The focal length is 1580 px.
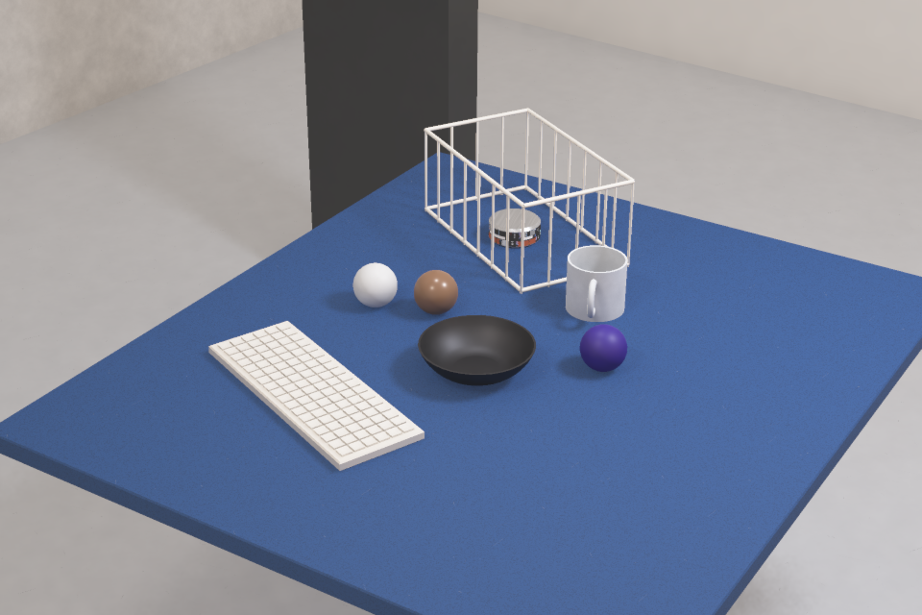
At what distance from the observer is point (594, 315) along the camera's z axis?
2319 mm

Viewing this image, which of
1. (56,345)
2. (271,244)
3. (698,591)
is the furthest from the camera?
(271,244)

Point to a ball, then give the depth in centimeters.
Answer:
(435,292), 232.0 centimeters

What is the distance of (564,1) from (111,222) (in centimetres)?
206.3

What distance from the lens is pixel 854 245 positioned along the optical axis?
421.4 centimetres

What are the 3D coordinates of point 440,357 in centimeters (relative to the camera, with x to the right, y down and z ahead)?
(-2.9, 7.1, 223.0)

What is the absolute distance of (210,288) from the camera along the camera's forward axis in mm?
3982

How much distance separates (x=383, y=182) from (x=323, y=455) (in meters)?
1.734

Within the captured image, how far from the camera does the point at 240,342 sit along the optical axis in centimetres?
225.3

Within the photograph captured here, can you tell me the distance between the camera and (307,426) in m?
2.068

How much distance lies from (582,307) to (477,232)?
0.844ft

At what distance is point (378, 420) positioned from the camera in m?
2.078

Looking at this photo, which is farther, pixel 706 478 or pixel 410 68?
pixel 410 68

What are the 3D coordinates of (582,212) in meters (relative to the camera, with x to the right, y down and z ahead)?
(0.200, -0.155, 2.590)

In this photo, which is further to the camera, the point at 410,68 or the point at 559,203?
the point at 410,68

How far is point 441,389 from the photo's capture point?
7.143 ft

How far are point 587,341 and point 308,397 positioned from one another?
39.3cm

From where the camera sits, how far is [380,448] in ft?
6.656
